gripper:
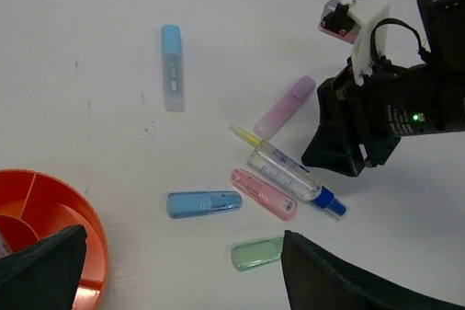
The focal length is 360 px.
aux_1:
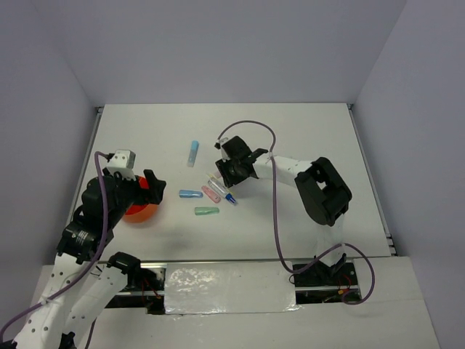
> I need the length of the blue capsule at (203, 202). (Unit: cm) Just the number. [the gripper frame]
8.7
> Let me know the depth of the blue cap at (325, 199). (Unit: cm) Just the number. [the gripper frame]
41.6
